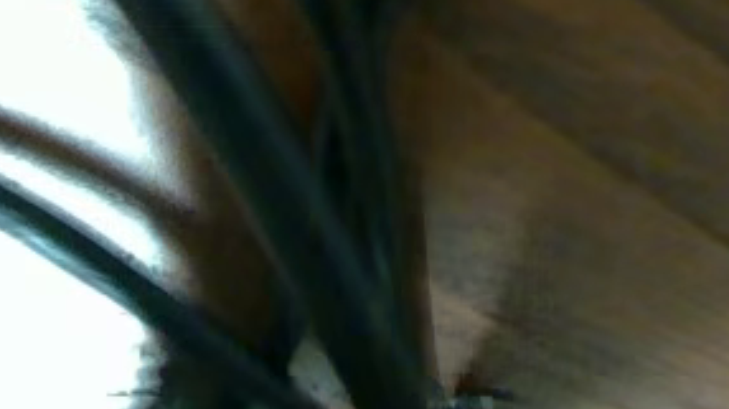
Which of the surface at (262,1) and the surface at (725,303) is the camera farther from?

the surface at (725,303)

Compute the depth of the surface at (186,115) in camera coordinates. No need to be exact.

0.07 meters

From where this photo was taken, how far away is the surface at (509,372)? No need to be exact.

0.09 meters

